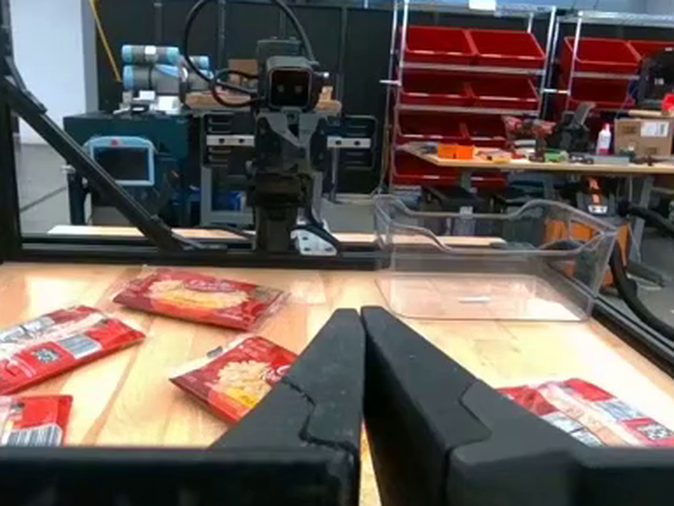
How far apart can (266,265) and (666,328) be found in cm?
259.7

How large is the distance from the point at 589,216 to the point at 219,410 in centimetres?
49.3

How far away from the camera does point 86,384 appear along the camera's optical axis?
455mm

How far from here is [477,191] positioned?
3.462 metres

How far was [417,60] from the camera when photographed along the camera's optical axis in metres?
3.916

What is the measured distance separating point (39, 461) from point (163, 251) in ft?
2.421

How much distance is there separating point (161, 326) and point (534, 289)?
1.345ft

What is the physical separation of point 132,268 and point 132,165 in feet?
6.794

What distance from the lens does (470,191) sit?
11.276 ft

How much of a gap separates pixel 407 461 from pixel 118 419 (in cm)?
39.1

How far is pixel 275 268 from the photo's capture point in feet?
2.471

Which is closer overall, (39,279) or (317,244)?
(39,279)

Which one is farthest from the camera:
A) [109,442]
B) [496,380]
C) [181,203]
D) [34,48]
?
[34,48]

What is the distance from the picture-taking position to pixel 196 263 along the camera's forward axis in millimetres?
745

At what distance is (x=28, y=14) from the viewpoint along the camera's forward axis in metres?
4.587

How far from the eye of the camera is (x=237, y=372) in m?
0.465

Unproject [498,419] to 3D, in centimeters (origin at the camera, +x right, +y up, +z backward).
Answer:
(1.8, -1.9, -6.5)

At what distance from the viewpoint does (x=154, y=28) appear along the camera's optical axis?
4312 millimetres

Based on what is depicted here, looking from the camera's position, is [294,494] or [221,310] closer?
[294,494]

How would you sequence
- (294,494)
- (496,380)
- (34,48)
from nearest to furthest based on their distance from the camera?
(294,494)
(496,380)
(34,48)

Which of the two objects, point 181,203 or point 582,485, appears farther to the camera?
point 181,203

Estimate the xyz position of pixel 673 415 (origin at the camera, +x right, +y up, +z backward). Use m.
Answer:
(0.270, -0.131, -0.476)

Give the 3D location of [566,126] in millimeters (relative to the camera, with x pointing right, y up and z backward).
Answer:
(1416, 785, -3567)
